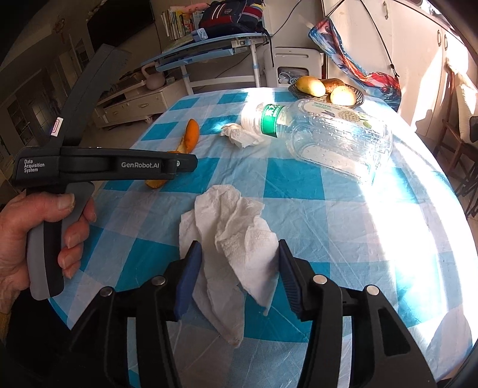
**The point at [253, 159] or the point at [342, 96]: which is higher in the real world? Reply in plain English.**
It's the point at [342, 96].

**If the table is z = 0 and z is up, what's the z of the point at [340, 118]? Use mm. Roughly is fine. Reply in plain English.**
Its height is 55 millimeters.

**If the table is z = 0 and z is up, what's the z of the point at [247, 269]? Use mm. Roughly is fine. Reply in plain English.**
Its height is 19 millimeters.

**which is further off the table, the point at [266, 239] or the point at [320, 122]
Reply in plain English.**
The point at [320, 122] is higher.

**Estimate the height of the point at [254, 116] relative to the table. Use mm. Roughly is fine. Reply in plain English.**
Its height is 36 millimeters.

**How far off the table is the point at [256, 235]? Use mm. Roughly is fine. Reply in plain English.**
It's 22 millimeters up.

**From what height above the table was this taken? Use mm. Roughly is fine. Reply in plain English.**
The camera is at 121 millimeters.

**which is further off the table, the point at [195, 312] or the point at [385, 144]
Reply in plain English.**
The point at [385, 144] is higher.

